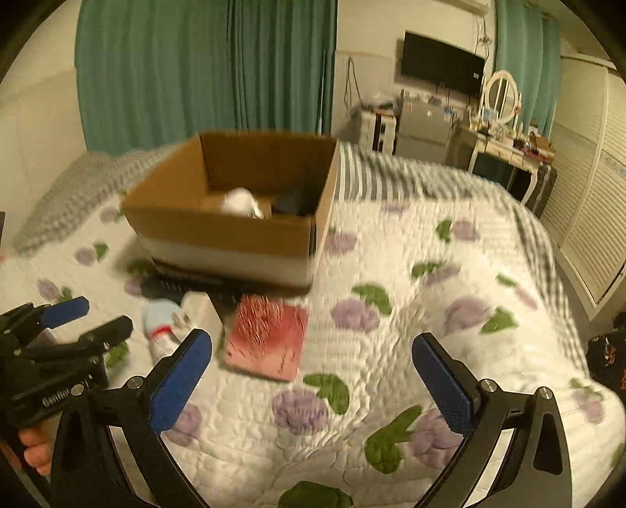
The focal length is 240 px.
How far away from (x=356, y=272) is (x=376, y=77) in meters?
2.037

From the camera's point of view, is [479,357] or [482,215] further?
[482,215]

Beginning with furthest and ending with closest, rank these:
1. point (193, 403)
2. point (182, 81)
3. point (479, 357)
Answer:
point (182, 81), point (193, 403), point (479, 357)

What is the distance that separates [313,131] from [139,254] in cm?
211.5

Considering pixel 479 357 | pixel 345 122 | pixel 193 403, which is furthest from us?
pixel 345 122

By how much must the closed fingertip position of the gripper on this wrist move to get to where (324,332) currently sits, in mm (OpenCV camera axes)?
(9, 31, 97)

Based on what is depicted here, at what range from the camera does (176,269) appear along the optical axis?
0.257 metres

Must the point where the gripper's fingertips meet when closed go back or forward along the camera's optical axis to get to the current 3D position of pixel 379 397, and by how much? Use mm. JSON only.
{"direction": "forward", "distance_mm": 35}

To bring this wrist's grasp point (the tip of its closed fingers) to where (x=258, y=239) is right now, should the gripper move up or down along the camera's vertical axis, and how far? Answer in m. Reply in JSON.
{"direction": "up", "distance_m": 0.056}

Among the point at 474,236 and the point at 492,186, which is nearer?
the point at 474,236

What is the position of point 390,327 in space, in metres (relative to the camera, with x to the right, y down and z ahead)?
(0.076, 0.064, 0.225)

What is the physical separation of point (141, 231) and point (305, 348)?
0.213 metres

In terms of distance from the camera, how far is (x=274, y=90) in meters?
1.758

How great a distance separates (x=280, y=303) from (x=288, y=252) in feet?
0.162

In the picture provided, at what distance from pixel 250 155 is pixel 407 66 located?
1953 millimetres

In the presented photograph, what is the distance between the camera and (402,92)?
1500 mm

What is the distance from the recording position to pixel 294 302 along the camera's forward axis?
0.252 m

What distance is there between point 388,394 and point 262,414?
0.337ft

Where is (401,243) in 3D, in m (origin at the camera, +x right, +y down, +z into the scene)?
(0.119, -0.026, 0.312)

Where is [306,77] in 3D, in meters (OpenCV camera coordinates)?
(-0.056, -1.626, 1.657)

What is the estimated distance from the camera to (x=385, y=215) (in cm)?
34.2

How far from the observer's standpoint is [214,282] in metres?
0.250

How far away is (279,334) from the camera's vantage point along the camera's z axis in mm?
207

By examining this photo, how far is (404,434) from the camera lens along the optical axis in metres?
0.107

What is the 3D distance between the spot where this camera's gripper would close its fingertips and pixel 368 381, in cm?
9.7

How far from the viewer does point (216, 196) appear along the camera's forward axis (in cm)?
36.8

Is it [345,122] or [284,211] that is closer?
[284,211]
